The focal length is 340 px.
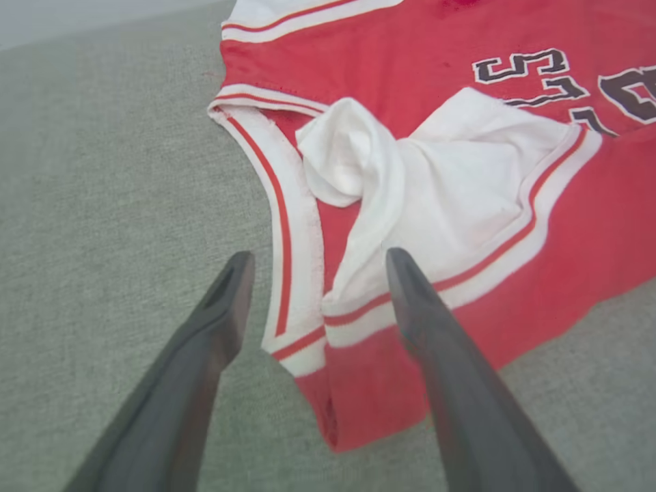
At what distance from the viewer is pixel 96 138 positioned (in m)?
0.20

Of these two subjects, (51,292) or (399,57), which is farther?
(399,57)

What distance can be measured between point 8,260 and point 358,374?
0.17m

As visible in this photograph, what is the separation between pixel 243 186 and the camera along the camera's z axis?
0.17 m

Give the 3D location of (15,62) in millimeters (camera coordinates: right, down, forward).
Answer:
(-255, -149, 262)

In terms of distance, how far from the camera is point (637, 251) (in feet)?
0.47

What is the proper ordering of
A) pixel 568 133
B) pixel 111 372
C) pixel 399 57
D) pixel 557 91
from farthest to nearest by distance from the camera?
pixel 399 57, pixel 557 91, pixel 568 133, pixel 111 372

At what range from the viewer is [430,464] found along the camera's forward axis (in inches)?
4.66

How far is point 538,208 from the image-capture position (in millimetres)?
148

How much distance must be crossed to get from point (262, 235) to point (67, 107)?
0.17 meters

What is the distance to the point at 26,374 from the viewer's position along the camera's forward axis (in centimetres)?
13.5

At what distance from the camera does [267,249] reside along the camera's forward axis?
154mm

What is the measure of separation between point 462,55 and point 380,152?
5.42 inches

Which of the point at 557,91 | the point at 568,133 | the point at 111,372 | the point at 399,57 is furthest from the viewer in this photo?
the point at 399,57

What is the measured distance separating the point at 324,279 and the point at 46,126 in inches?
8.17

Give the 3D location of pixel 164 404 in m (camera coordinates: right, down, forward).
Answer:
(-0.030, 0.029, 0.063)

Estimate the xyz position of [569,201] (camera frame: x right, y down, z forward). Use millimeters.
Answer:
(115, -21, 153)

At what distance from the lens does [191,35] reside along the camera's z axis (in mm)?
256

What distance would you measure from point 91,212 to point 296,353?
0.13 m

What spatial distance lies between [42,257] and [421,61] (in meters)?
0.24

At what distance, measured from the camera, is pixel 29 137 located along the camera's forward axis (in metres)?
0.20

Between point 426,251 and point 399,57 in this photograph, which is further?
point 399,57

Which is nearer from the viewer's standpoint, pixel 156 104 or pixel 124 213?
pixel 124 213
